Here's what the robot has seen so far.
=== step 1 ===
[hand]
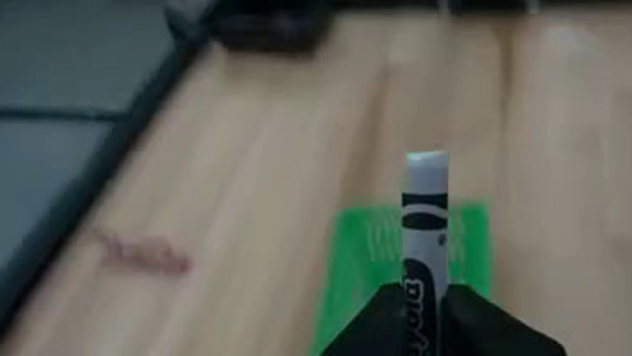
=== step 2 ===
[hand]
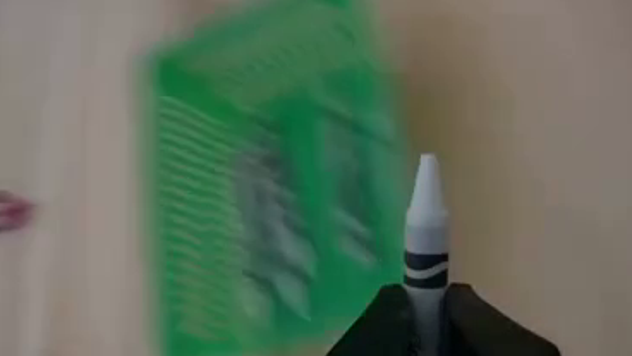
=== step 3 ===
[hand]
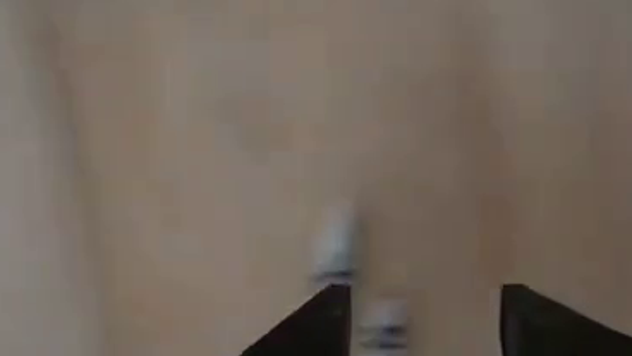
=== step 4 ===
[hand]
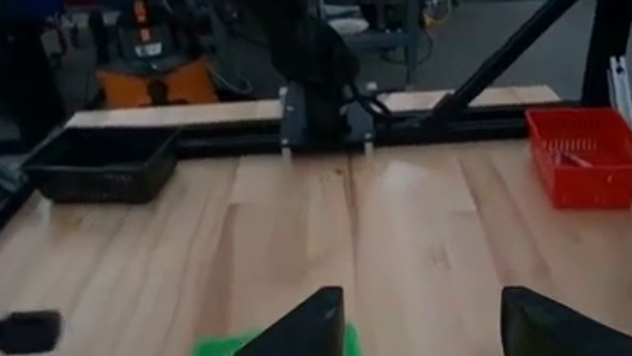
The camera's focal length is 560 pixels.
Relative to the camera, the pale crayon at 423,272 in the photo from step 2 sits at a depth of 0.100 metres.
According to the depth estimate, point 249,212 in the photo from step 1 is 0.524 metres from the camera.
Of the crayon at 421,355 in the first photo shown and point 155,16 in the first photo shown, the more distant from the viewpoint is point 155,16 in the first photo shown.
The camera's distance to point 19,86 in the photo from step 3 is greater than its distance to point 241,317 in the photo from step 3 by 0.025 metres.
